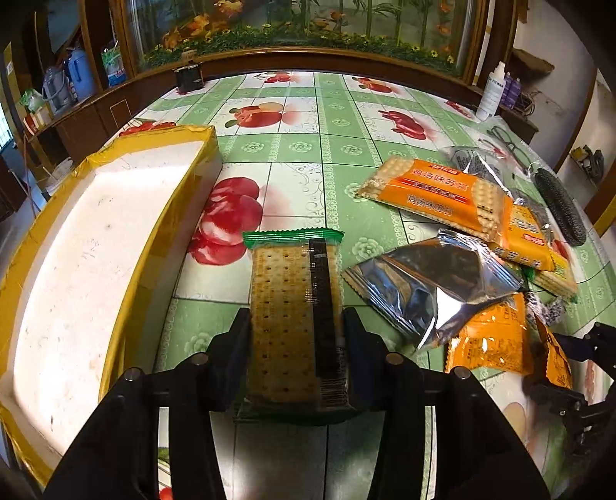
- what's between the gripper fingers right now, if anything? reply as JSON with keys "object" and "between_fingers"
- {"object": "pack of crackers", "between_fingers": true}
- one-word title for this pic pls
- Snacks
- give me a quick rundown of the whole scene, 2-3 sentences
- A black gripper is reaching over a table with a green and white checked, fruit-patterned cloth. An open white box with yellow edging sits on the left, and several packaged items in orange, silver and clear wrappers are on the right, along with a black hairbrush. Behind the table there's a wood-framed panel with plants and orange fish-like shapes.
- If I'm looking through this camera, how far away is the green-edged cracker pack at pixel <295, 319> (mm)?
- 108 mm
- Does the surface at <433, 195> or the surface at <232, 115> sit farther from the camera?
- the surface at <232, 115>
